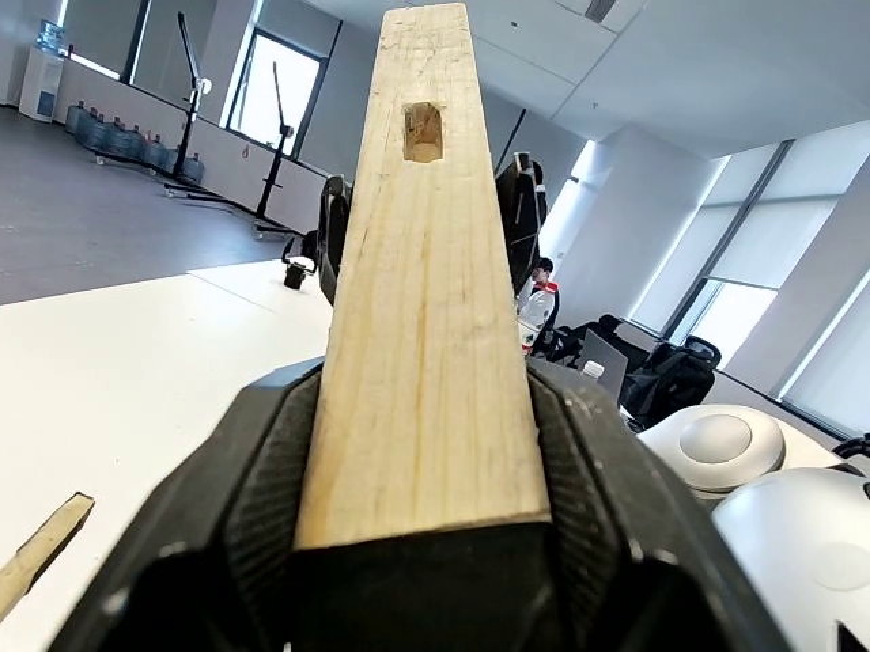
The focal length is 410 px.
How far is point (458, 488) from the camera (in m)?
0.069
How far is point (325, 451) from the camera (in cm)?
7.4
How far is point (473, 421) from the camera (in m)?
0.075
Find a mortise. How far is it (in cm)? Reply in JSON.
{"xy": [423, 132], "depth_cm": 13.7}
